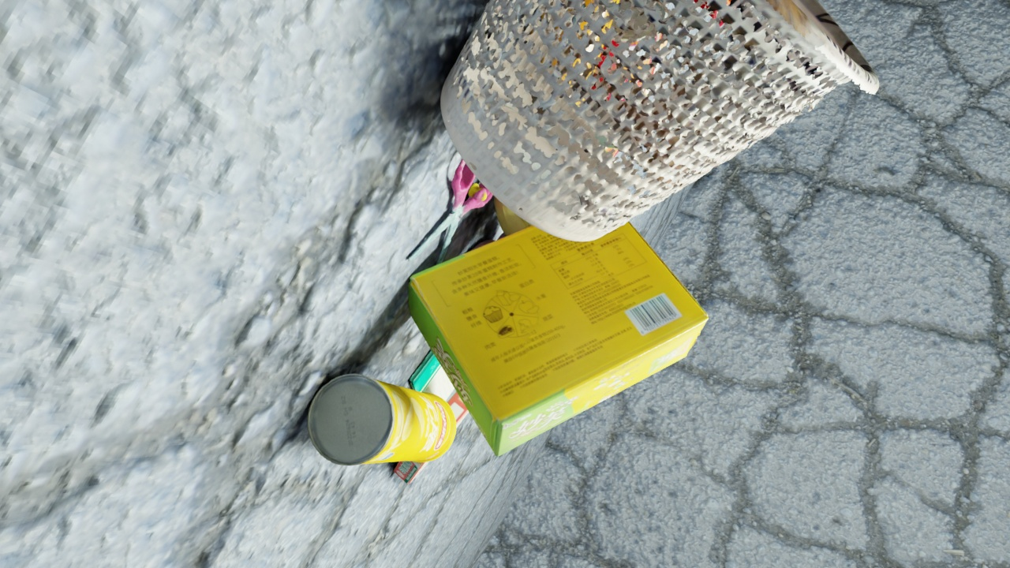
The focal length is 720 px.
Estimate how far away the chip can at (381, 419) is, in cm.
64.6
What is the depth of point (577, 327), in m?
0.596
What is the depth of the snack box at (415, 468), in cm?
83.2
